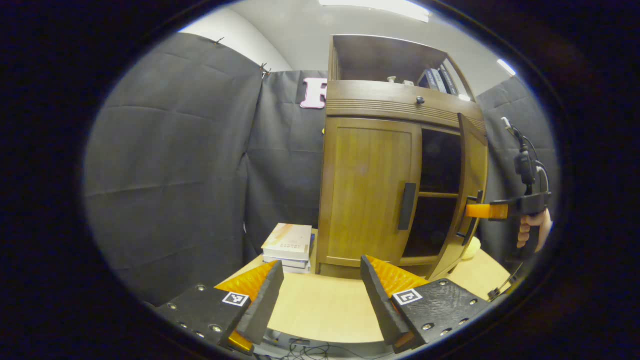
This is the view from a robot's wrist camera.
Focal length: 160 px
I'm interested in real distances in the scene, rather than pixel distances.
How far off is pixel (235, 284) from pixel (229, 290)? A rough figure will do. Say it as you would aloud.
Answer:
one centimetre
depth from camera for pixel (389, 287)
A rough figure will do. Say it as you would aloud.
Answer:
seven centimetres
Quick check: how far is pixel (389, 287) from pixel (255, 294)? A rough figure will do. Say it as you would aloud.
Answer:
nine centimetres
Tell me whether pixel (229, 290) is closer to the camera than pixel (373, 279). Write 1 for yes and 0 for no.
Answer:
1
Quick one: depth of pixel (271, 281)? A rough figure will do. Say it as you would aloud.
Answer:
nine centimetres
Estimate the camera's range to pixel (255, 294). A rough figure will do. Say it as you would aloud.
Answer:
seven centimetres
